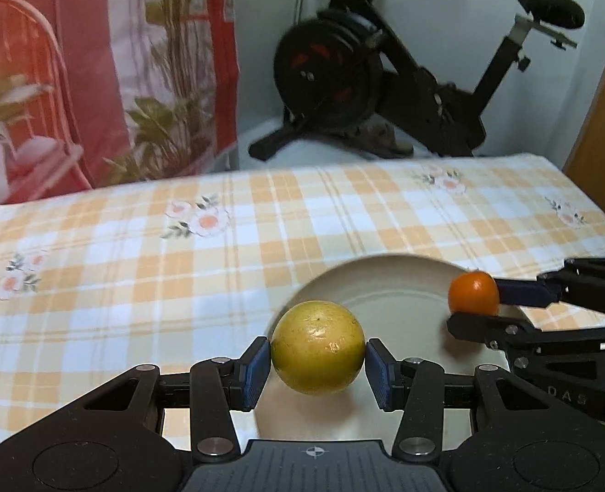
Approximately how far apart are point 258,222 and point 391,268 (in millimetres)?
127

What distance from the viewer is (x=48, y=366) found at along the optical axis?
190 mm

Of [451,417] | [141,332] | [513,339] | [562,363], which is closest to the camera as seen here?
[562,363]

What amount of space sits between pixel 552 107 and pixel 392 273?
4.058 feet

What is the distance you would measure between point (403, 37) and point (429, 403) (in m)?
1.444

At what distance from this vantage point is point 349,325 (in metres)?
0.144

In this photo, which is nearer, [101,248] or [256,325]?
[256,325]

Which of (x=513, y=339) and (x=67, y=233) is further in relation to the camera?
(x=67, y=233)

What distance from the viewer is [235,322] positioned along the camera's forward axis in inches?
9.13

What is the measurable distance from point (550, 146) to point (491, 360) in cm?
125.4

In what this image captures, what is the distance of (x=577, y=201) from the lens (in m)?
0.375

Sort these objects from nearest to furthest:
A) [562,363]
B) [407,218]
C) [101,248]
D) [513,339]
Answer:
[562,363] → [513,339] → [101,248] → [407,218]

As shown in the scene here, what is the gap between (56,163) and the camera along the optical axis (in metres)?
0.463

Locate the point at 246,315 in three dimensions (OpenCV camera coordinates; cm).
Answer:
(-4.0, 4.9, 23.6)

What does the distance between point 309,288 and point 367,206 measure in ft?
0.458

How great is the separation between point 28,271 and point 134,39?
49.4cm

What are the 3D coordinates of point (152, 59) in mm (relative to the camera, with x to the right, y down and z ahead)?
(-306, -383, 578)

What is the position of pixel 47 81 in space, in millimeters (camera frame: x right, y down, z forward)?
(-402, -265, 380)

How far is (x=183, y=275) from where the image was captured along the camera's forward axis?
0.260 meters

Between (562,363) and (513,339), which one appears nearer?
(562,363)

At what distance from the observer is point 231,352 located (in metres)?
0.215

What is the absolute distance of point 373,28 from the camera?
0.969 metres

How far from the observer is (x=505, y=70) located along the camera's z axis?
2.605 feet
